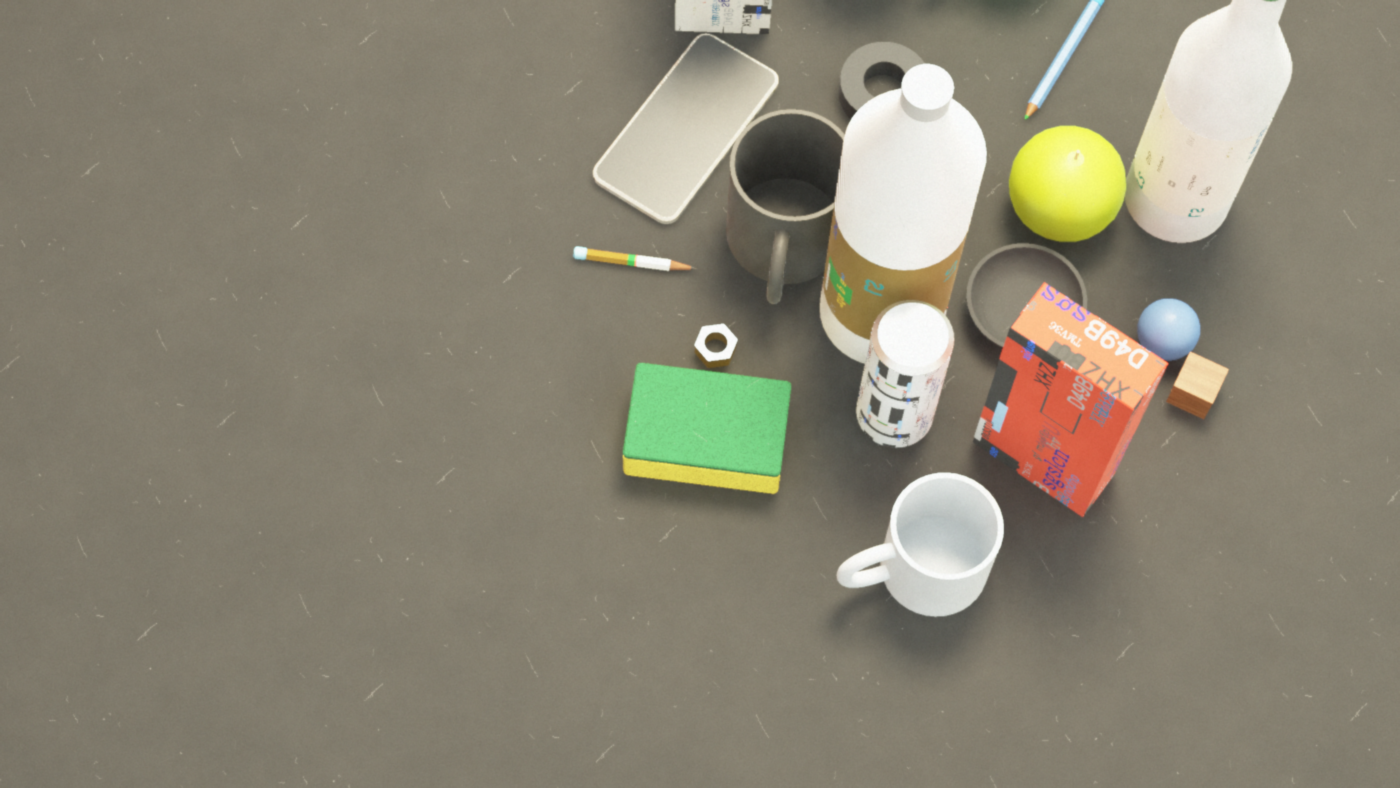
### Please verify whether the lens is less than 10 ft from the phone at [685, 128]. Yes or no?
yes

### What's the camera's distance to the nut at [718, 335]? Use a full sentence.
The range from the camera to the nut at [718, 335] is 5.6 ft.

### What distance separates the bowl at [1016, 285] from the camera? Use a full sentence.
The distance between the lens and the bowl at [1016, 285] is 5.7 ft.

